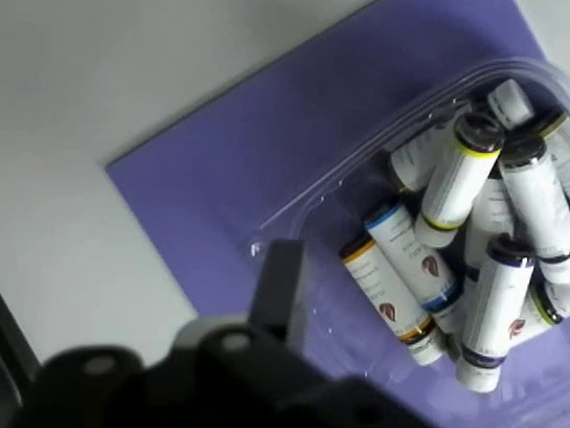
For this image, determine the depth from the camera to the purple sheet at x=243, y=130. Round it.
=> 43 cm.
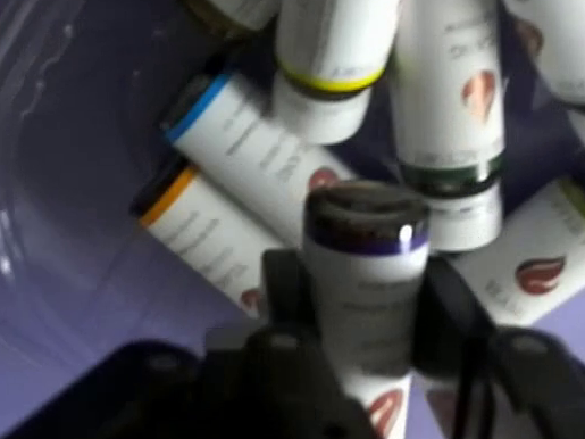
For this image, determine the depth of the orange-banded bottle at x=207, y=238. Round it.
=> 21 cm.
